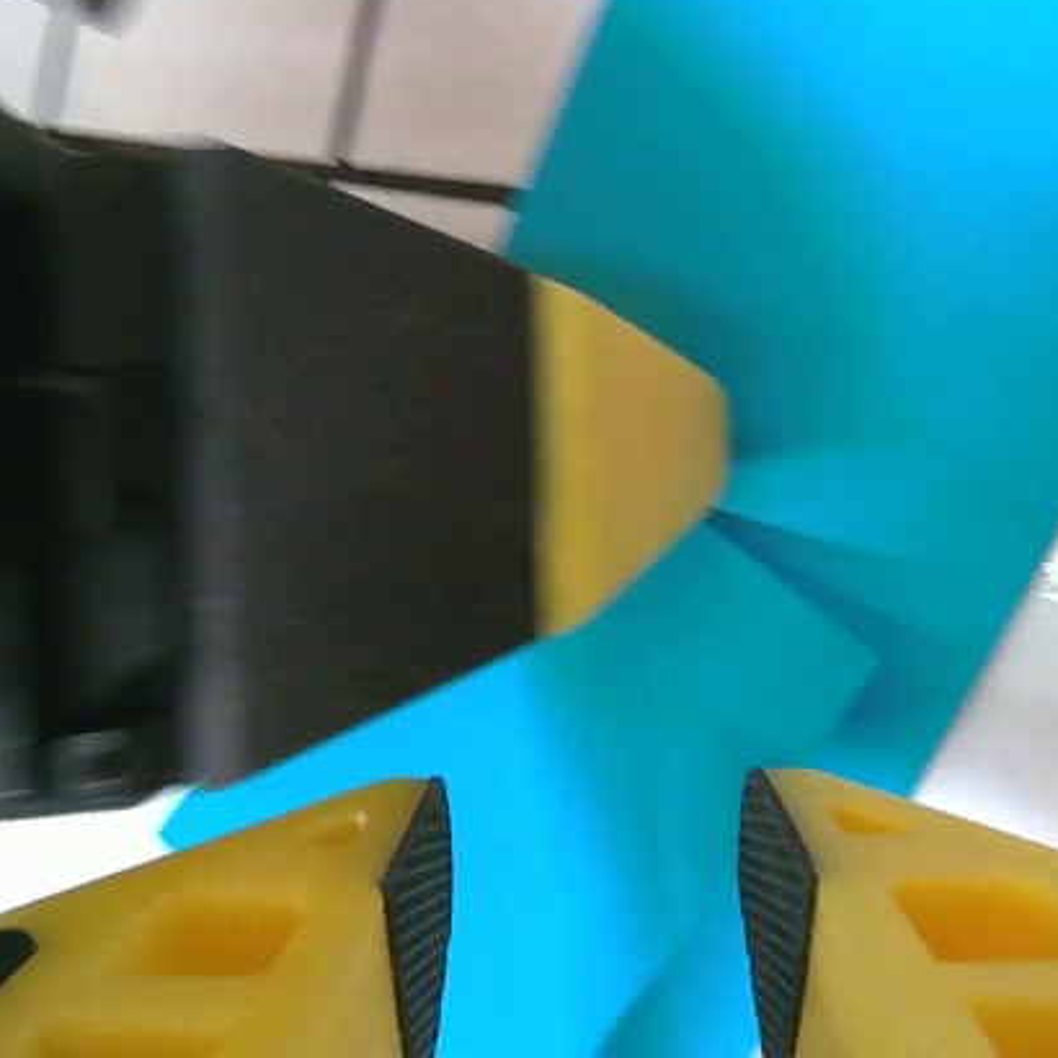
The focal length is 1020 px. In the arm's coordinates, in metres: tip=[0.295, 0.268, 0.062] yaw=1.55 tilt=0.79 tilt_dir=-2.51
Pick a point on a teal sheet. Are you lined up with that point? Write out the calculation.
Teal sheet: pixel (932, 96)
Going straight down, the gripper lands at: (795, 748)
Gap right in the picture ≈ 0.024 m
Gap up in the picture ≈ 0.085 m
Picture right, in the arm's axes = (cos(yaw), sin(yaw)) = (cos(1.55), sin(1.55)) = (0.021, 1.000)
Picture up, in the arm's axes = (-sin(yaw), cos(yaw)) = (-1.000, 0.021)
Move = gap right * picture right + gap up * picture up = 0.024 * (0.021, 1.000) + 0.085 * (-1.000, 0.021) = (-0.084, 0.026) m
Target = tip + move = (0.295, 0.268) + (-0.084, 0.026) = (0.211, 0.294) m
Distance to move = sqrt((-0.084)^2 + 0.026^2) = 0.088 m
Lined up (within 0.02 m)? 0.088 >= 0.02, so no
